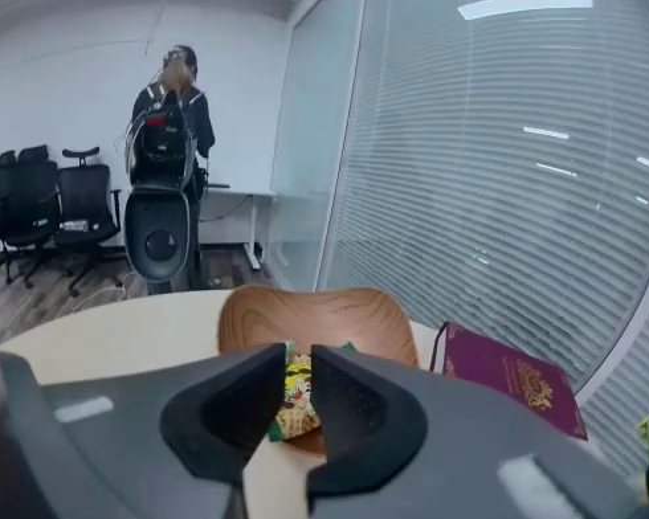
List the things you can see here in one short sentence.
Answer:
There is a gripper, a colorful packet, a wooden bowl, a maroon book-like item, tables, office chairs, blinds and a person wearing a backpack.
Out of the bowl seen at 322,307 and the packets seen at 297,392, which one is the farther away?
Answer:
bowl
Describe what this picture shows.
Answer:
A black gripper is closing in on a colorful packet in a wooden bowl on a pale table, in a room with blinds behind glass and a person standing in the background.
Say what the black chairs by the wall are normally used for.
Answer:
Sitting on
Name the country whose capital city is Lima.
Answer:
Lima is the capital of Peru.
